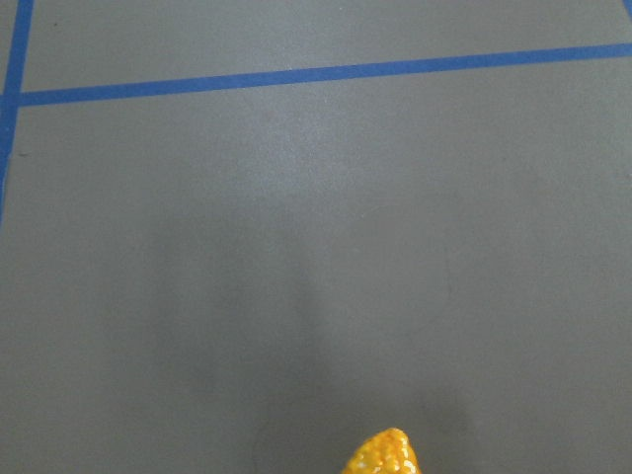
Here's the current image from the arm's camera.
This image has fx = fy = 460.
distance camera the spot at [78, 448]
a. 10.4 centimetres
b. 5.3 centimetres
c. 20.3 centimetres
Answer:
c
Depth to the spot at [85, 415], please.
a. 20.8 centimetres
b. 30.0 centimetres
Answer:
a
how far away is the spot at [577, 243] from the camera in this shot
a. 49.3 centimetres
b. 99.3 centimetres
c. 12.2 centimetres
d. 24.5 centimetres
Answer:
d
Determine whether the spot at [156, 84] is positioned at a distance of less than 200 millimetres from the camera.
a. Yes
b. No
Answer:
b
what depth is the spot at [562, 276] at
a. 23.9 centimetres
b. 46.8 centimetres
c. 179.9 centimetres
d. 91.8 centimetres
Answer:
a
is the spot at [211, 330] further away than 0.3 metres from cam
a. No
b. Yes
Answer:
a
